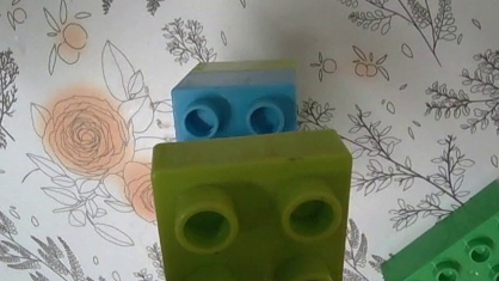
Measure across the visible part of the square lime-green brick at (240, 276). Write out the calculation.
True size ≈ 3.0 cm
Edge pixels: (166, 278), (342, 275)
Size in the image = sqrt((342 - 166)^2 + (278 - 275)^2) = 176 px
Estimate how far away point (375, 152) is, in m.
0.198
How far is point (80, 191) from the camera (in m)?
0.217
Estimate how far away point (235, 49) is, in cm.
18.9
